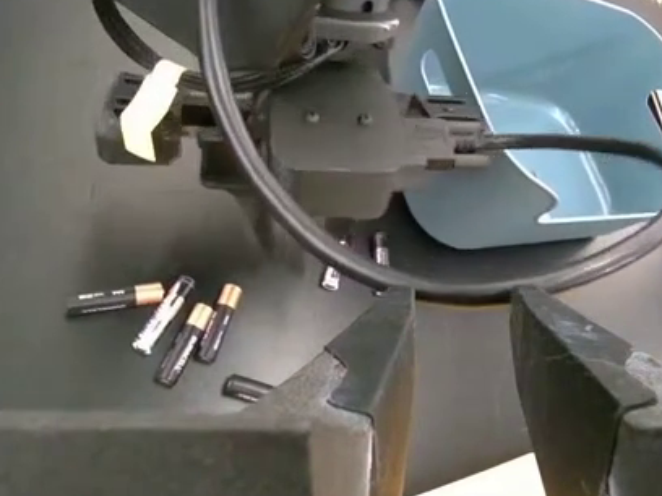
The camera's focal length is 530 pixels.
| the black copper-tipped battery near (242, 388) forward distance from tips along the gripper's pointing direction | 12.9 centimeters |
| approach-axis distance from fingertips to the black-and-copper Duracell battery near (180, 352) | 12.8 centimeters |
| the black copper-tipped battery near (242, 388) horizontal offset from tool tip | Left by 9.7 centimeters |
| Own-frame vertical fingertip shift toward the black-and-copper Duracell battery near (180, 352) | Down |
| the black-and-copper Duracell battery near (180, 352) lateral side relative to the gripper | Left |
